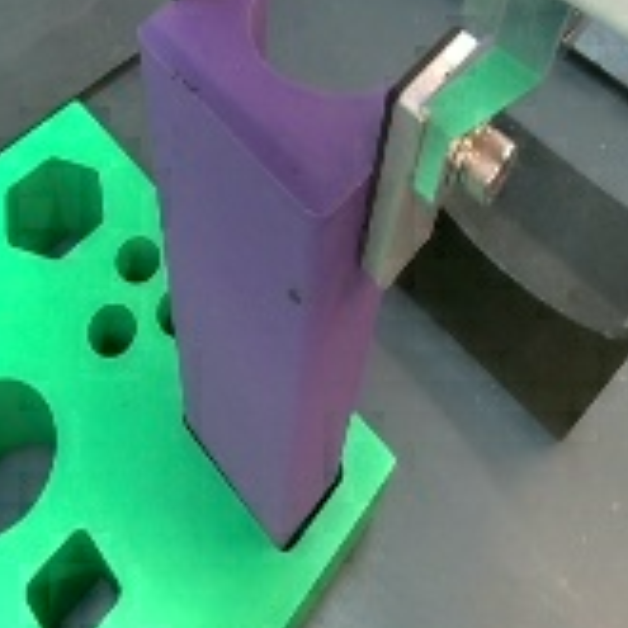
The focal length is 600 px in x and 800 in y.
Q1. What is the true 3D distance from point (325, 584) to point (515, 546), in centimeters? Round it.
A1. About 10 cm apart.

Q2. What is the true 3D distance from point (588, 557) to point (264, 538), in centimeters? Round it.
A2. About 16 cm apart.

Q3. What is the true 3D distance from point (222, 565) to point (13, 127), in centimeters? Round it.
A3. About 26 cm apart.

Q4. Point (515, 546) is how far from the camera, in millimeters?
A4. It's roughly 296 mm from the lens.

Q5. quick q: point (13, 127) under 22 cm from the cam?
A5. No

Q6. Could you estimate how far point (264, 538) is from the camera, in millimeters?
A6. Its depth is about 232 mm.

